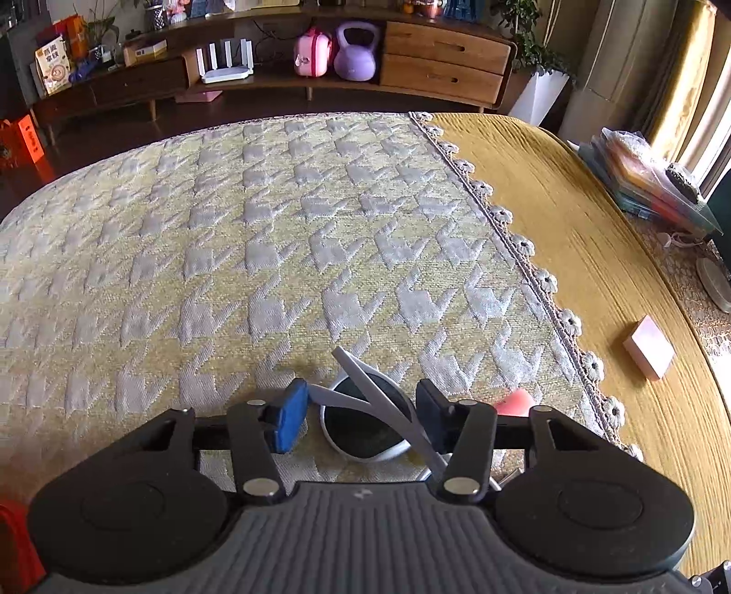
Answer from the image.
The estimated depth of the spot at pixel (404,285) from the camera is 0.207 metres.
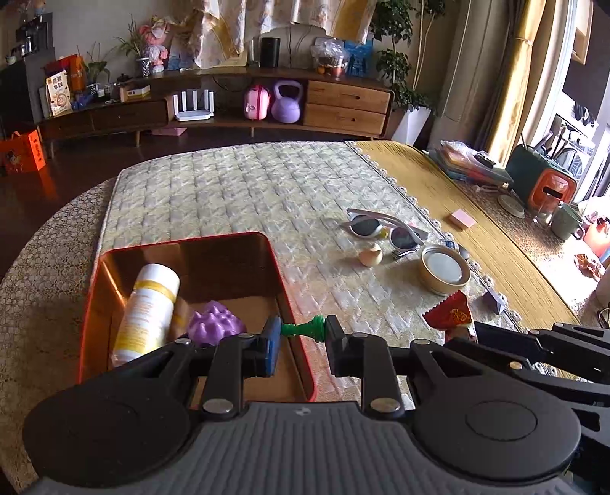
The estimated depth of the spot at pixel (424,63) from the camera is 1.405 metres.
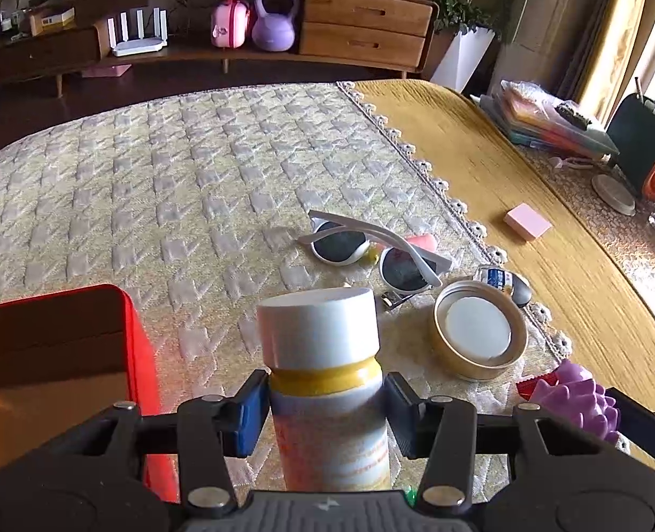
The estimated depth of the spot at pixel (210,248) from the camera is 0.315 metres.
